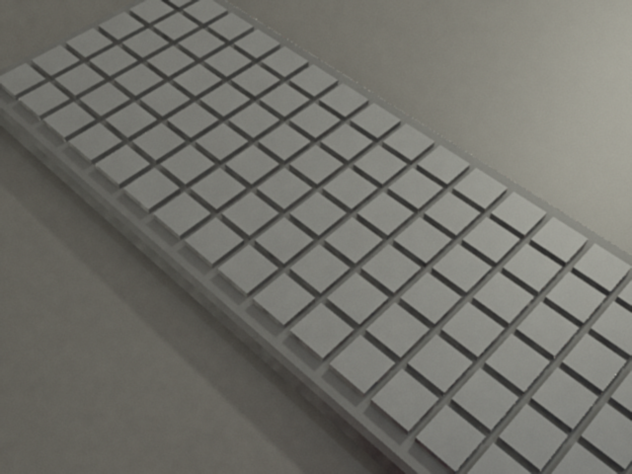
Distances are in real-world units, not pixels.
distance from pixel (41, 20) to pixel (299, 32) is roughly 13.7 cm
The z-distance from the camera to pixel (299, 32) is 39.7 cm.
Pixel (575, 335) sits 26.9 cm from the camera.
Between pixel (41, 20) and pixel (269, 394), the one lying at greater depth is pixel (41, 20).
